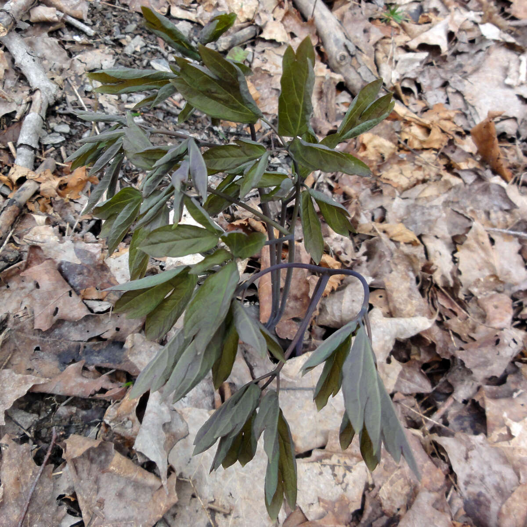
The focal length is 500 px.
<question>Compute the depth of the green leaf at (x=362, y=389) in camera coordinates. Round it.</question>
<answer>Approximately 35 cm.</answer>
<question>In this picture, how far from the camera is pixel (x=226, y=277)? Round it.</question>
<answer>Approximately 33 cm.</answer>
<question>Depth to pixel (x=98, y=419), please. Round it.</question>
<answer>Approximately 50 cm.</answer>
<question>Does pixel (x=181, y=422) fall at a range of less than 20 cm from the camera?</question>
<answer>No.</answer>
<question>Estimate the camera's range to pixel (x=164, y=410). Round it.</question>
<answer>Approximately 50 cm.</answer>
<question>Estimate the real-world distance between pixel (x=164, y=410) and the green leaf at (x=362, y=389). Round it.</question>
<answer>Approximately 23 cm.</answer>
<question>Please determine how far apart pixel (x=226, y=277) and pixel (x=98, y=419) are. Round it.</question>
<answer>Approximately 27 cm.</answer>
